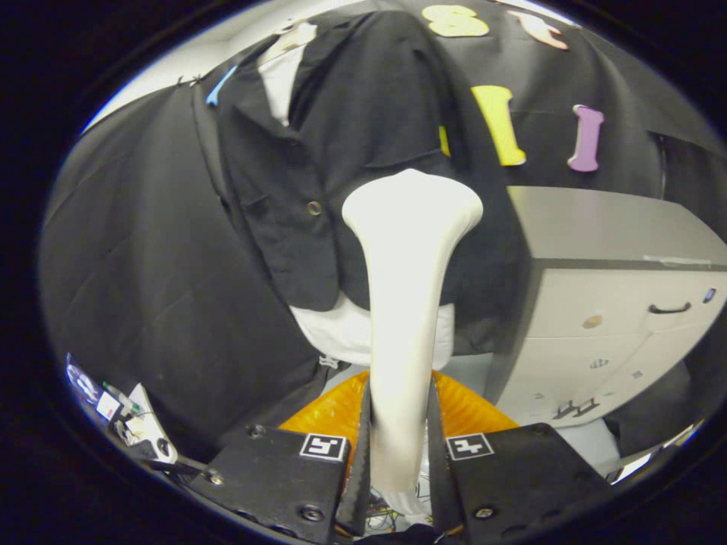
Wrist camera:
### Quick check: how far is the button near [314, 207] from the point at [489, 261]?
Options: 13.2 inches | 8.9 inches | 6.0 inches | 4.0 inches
8.9 inches

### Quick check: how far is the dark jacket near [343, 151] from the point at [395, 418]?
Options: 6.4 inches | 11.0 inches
11.0 inches

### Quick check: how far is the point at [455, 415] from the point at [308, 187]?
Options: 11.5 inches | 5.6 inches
11.5 inches

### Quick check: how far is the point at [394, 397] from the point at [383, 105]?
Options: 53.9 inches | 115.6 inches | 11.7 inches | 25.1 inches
11.7 inches

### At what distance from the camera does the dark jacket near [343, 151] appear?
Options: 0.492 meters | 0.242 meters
0.242 meters

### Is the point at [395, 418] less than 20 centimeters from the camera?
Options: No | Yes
Yes

